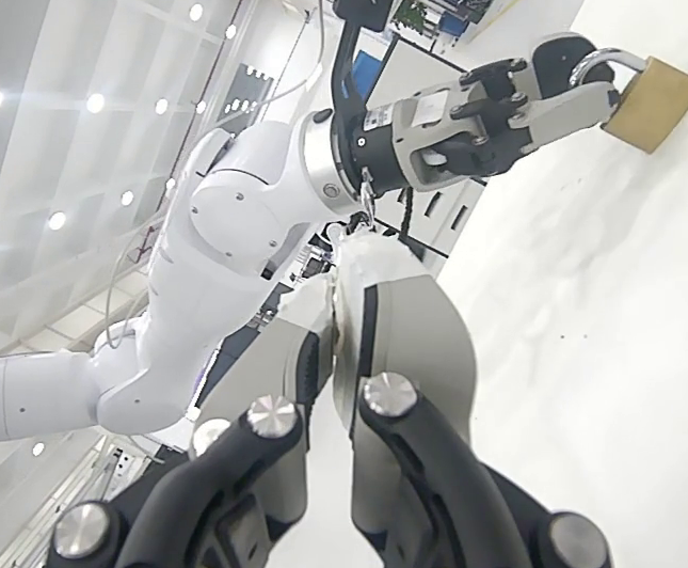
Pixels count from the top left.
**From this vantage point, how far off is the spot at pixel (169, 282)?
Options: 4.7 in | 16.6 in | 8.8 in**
16.6 in

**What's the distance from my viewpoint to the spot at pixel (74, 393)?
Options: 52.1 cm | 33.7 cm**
52.1 cm

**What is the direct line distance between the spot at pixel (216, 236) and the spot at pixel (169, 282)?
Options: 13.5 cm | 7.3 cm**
7.3 cm

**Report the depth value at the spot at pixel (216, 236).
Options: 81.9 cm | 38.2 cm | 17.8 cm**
38.2 cm

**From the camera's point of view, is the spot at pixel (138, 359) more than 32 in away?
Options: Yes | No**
No

